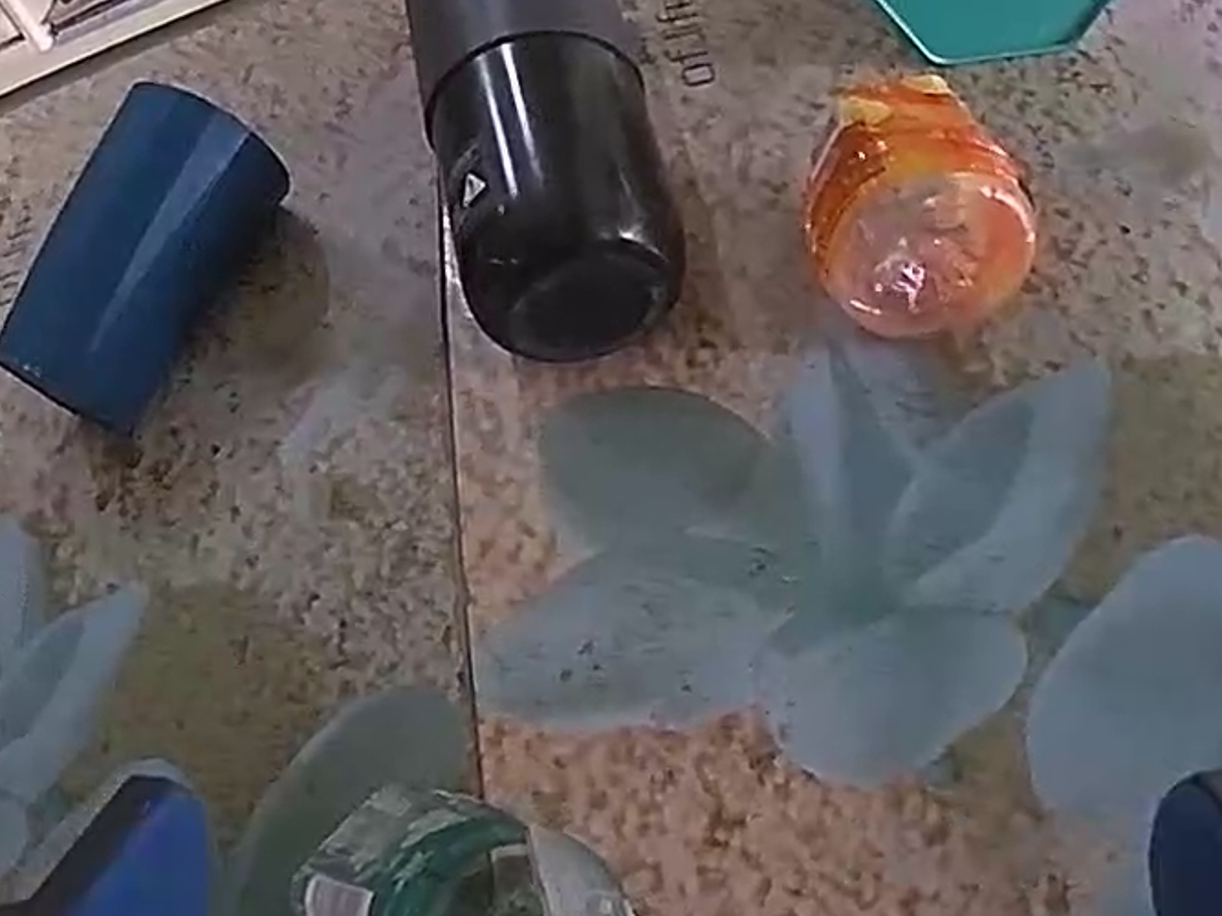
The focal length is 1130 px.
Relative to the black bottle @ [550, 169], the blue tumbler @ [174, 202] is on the left in the image.
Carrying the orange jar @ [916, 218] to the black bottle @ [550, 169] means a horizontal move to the left in the frame.
